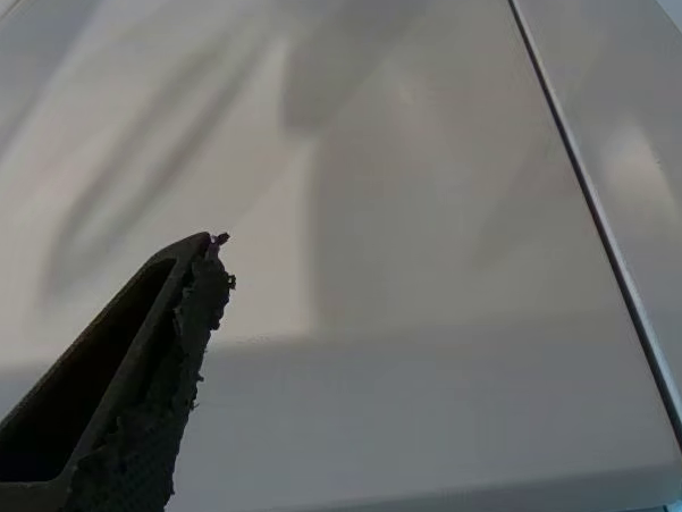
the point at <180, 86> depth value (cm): 37.0
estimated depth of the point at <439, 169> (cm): 28.2
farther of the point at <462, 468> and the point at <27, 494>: point at <462, 468>
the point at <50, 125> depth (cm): 35.9
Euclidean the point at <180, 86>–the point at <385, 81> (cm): 10.0
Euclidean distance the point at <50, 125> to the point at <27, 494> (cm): 31.1
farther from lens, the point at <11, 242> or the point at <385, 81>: point at <385, 81>
